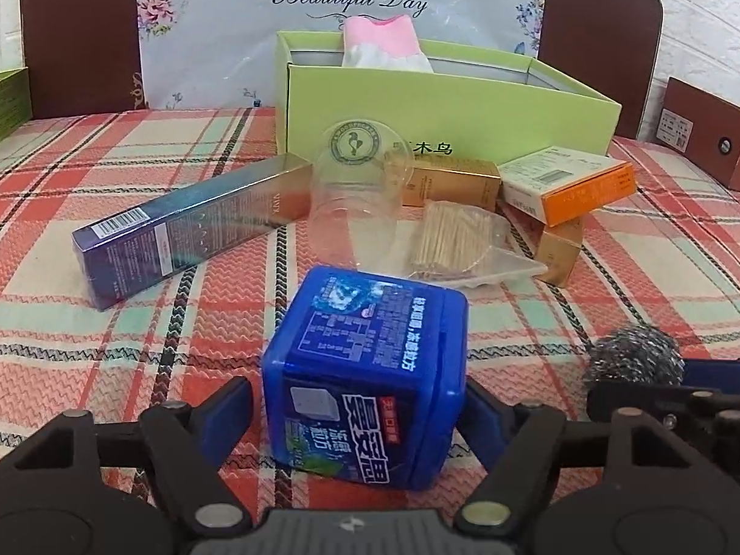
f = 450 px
Looking at the picture, what's the actual width of the blue box?
Answer:
The blue box: about 2.1 inches.
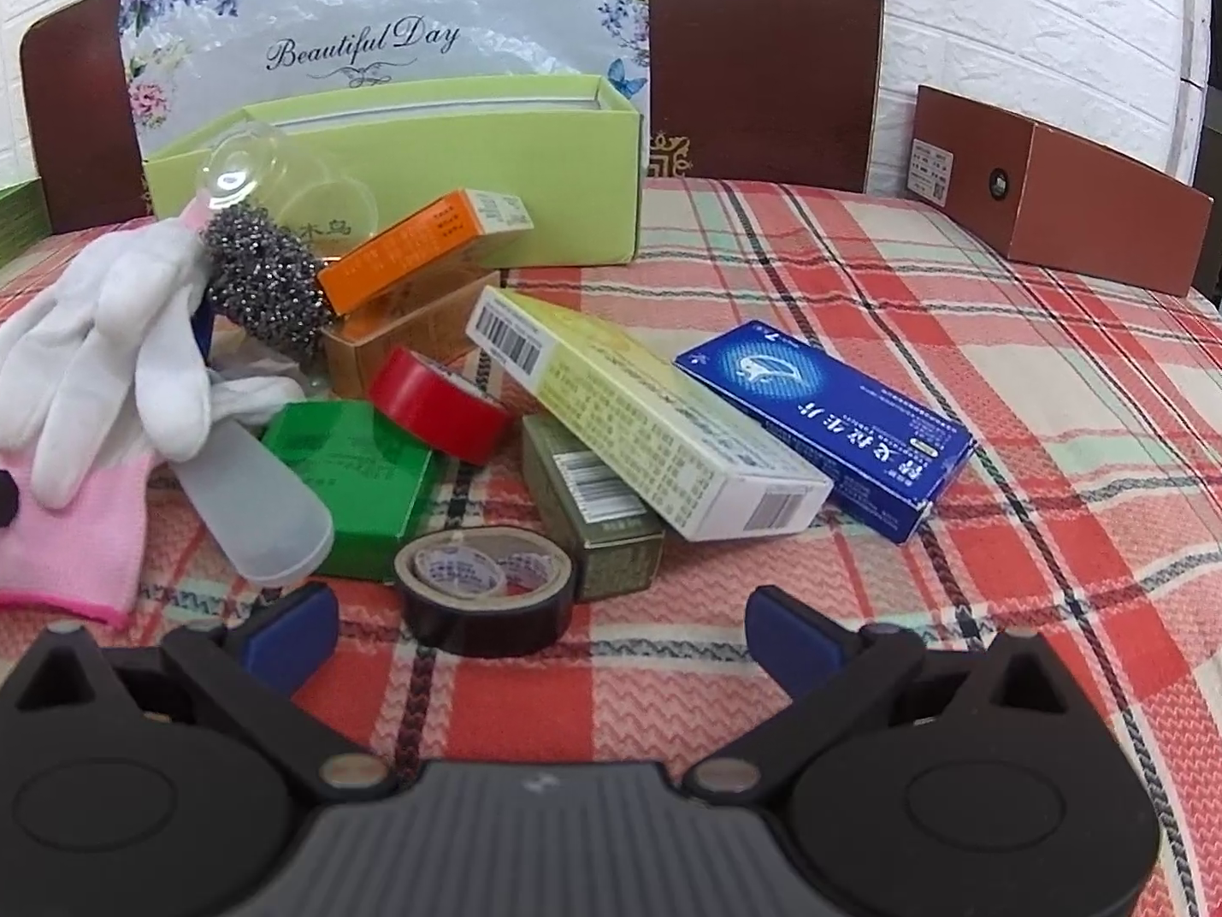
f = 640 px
Looking at the picture, what's the actual width of the black tape roll?
Answer:
The black tape roll: about 1.6 inches.
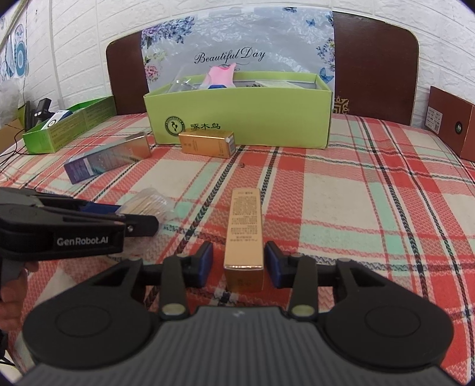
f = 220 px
Looking at the picture, what's the actual width of the slim gold carton?
Answer:
The slim gold carton: about 0.8 inches.
